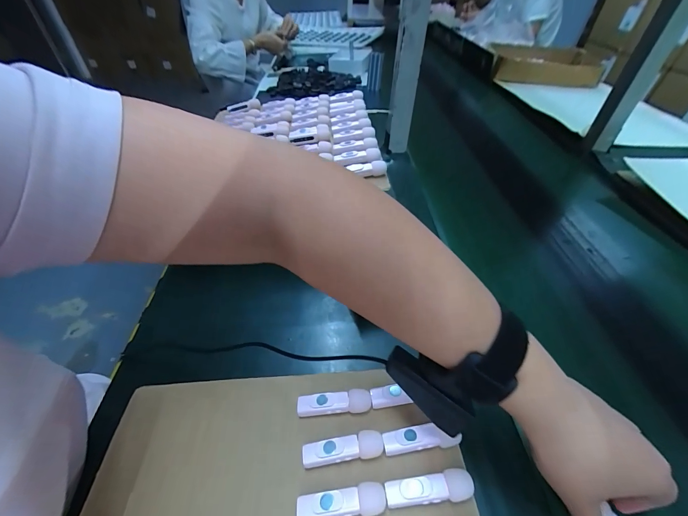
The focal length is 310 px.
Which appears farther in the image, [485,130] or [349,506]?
[485,130]

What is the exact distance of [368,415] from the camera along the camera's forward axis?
0.906 ft

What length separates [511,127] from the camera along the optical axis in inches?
34.00

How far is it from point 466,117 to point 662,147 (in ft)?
1.661

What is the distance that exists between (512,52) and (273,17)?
111.9cm

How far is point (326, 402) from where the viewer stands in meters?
0.269

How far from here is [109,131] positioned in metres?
0.137

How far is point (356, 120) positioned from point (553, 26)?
1.589m

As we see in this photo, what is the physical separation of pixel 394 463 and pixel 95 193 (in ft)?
0.900

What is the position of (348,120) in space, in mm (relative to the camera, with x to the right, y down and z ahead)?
(8, -226, 506)

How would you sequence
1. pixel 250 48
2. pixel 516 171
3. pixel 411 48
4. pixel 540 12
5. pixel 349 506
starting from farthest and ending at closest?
pixel 540 12, pixel 250 48, pixel 516 171, pixel 411 48, pixel 349 506

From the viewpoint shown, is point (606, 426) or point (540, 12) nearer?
point (606, 426)

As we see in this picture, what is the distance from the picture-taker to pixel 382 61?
2.855ft

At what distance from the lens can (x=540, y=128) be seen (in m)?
0.766

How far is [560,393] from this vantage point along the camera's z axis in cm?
18.8

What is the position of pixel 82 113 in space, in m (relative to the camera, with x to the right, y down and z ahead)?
(-0.115, -0.064, 0.134)

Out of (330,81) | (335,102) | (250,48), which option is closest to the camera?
(335,102)

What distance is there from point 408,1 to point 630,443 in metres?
0.581

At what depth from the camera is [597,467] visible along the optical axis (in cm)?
19.0

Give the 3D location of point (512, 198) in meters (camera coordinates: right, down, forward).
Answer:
(0.437, -0.156, 0.795)

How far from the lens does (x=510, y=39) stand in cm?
118.8

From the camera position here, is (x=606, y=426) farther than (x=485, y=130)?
No
